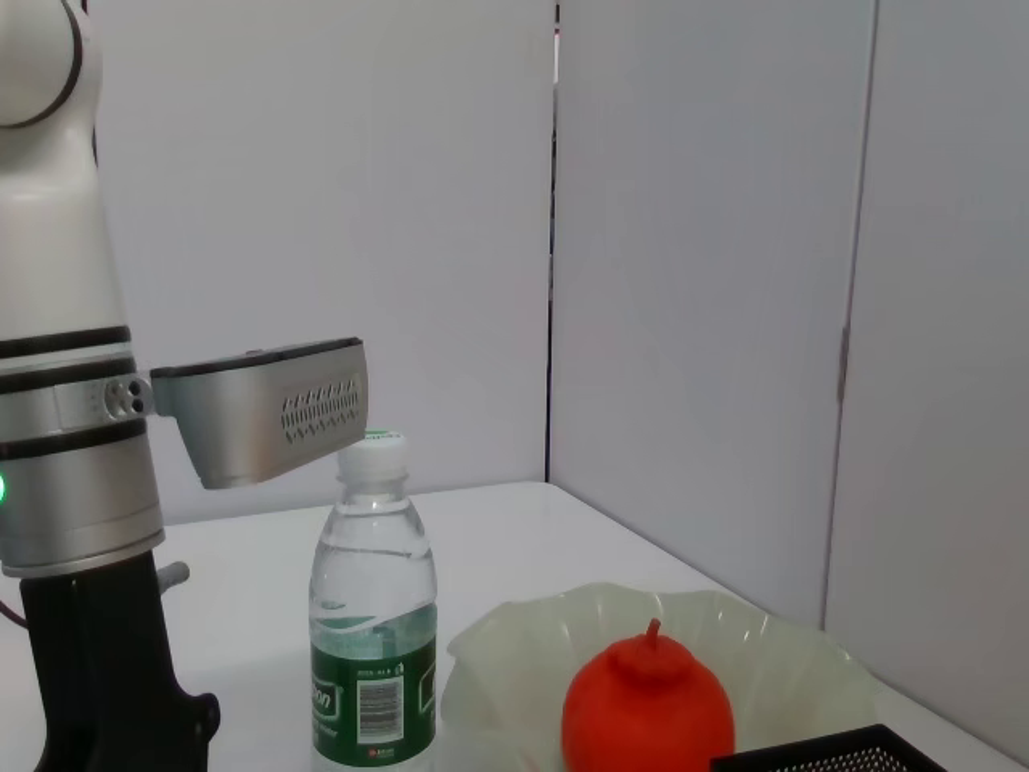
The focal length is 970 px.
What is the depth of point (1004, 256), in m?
0.500
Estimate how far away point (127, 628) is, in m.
0.331
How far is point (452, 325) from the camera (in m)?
0.916
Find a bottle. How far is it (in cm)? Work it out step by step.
Pixel: (373, 611)
Opposite edges: (309, 602), (434, 602)
Apparent span = 434 - 309 = 125 px
True span: about 5.7 cm
Depth = focal length * true span / apparent span = 970 * 5.7 / 125 = 44.2 cm
